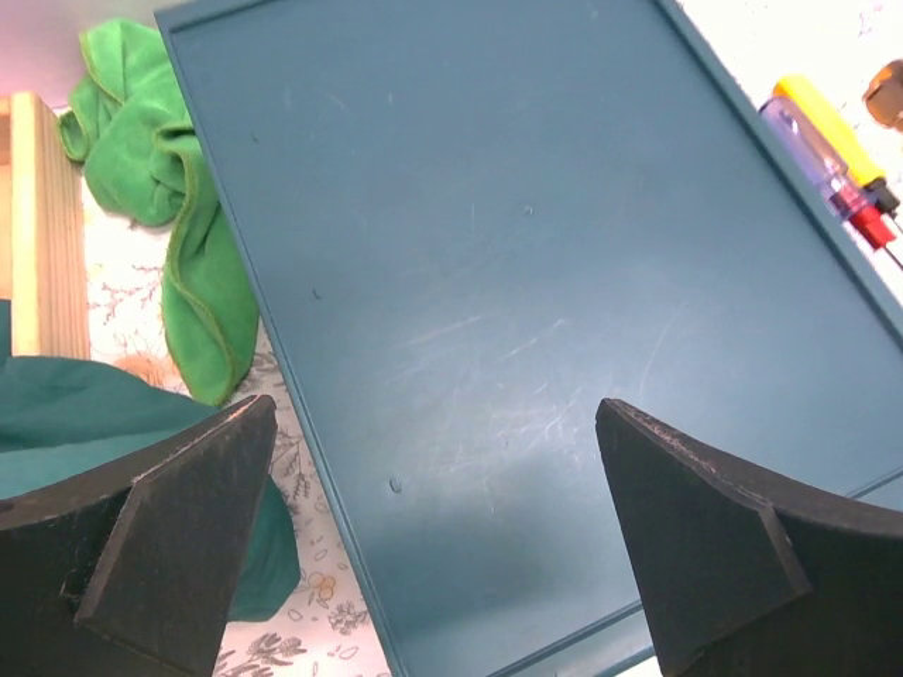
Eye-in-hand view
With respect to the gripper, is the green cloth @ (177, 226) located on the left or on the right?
For the green cloth @ (177, 226), it's left.

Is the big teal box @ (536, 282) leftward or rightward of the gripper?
Looks like right.

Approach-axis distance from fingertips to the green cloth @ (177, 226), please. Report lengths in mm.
198 mm from the fingertips.

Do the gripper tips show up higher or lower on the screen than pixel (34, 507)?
In the photo, the gripper tips appear higher than pixel (34, 507).

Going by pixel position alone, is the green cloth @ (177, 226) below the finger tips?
No.

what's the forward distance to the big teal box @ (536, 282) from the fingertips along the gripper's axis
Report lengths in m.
0.077 m.

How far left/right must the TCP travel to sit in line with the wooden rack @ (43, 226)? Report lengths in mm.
My estimate is 257 mm left.

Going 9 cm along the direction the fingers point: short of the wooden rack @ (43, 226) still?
yes

